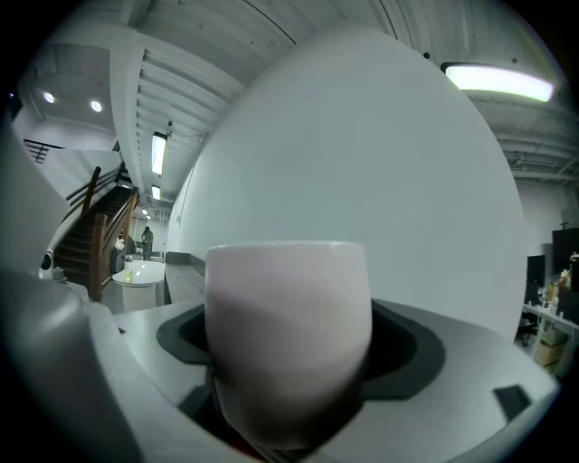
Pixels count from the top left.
Q1. Please report the distance between the lens and pixel [319, 127].
A: 0.420m B: 0.221m
A1. B

Q2. Looking at this photo, what's the depth of pixel [319, 181]?
A: 0.388m B: 0.203m C: 1.422m D: 0.743m
A2. B

Q3. which is deeper pixel [192, 135] or pixel [394, 269]
A: pixel [192, 135] B: pixel [394, 269]
A3. A

Q4. Find the distance between pixel [400, 142] and the camera.
A: 0.214m B: 0.128m
A4. B

Q5. Tell me the distance between the camera and pixel [256, 203].
A: 0.152m B: 0.626m C: 0.308m D: 1.271m
A5. C

